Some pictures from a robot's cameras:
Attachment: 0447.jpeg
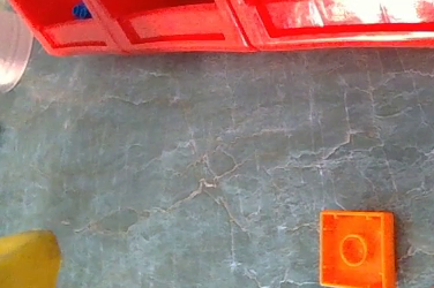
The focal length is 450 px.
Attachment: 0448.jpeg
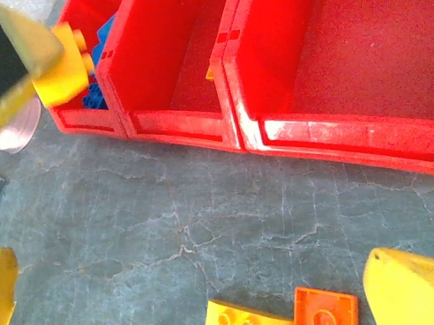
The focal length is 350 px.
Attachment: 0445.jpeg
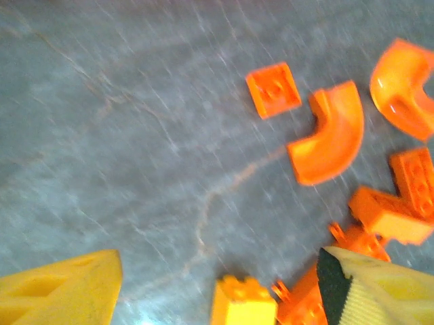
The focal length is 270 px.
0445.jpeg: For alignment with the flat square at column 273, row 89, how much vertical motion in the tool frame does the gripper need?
up: 35 millimetres

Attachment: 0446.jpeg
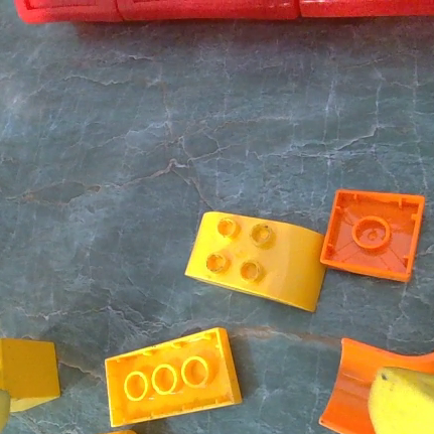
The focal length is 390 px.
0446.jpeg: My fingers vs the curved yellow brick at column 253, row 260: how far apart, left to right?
right: 34 millimetres

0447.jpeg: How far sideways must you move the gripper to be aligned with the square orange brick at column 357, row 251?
right: 30 millimetres

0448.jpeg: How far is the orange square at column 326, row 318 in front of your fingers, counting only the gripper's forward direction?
56 millimetres

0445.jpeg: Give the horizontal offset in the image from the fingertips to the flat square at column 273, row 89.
right: 41 millimetres

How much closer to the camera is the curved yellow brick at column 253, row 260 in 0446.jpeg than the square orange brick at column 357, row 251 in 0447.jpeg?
31 millimetres

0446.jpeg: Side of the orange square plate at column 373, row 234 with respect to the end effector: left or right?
right

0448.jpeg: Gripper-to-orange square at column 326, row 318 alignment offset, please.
right: 74 millimetres; down: 100 millimetres

